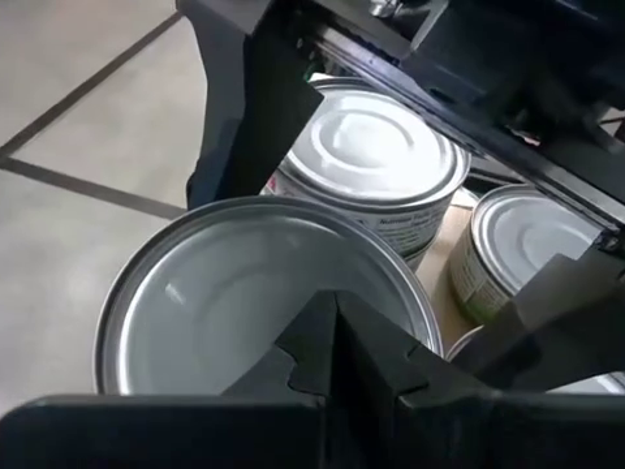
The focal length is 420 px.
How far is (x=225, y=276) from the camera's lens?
0.380 ft

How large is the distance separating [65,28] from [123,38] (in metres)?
0.337

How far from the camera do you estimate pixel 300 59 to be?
0.129 metres

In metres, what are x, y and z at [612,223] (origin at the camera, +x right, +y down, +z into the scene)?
(0.070, -0.003, 0.100)

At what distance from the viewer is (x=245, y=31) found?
108 mm

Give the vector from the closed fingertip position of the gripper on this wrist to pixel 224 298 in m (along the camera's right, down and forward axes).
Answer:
(-0.031, -0.002, 0.004)

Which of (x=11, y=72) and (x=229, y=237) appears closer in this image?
(x=229, y=237)

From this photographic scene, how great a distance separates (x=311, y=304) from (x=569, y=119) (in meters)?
0.072

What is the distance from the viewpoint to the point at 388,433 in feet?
0.204

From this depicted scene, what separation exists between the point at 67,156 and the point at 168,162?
15.53 inches

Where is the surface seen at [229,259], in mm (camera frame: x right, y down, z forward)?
(-23, 7, 117)

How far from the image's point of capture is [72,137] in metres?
1.706

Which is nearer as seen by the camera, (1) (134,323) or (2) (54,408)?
(2) (54,408)

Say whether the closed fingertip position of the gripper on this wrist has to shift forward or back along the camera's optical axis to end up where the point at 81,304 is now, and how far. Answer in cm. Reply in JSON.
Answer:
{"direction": "forward", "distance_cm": 112.2}

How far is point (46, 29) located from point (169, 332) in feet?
9.191

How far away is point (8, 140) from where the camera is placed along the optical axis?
1.648 m

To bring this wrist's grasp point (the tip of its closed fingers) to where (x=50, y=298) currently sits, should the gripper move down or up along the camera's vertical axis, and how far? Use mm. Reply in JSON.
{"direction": "down", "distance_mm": 174}

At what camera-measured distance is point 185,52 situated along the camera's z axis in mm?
2244

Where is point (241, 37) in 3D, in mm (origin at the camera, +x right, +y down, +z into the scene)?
(-19, -52, 110)

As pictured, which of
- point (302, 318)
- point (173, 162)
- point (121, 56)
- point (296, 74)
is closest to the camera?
point (302, 318)

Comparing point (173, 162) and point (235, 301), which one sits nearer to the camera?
point (235, 301)

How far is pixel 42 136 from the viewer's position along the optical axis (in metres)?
1.688

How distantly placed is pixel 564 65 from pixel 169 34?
266.0cm

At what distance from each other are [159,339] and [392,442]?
0.072 m

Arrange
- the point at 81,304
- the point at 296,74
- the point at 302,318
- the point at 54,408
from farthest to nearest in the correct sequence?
the point at 81,304, the point at 296,74, the point at 302,318, the point at 54,408

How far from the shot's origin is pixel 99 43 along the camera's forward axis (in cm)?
220.6

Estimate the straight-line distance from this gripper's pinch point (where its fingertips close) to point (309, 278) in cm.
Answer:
1.3
